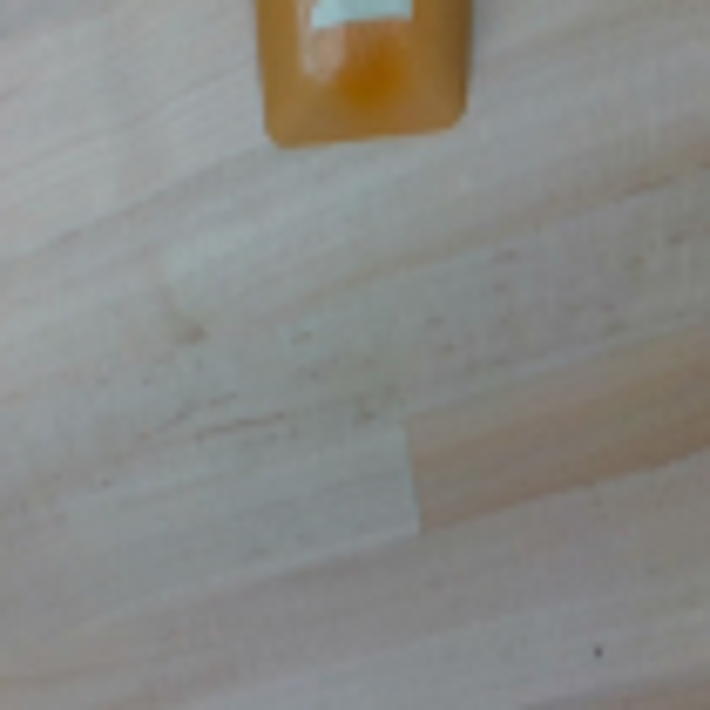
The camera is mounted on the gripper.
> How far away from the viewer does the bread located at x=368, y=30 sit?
0.175 m
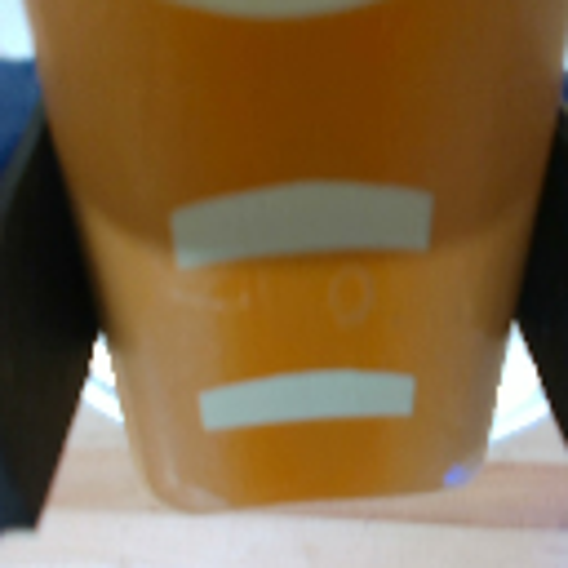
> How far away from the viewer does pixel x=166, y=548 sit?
0.281 m
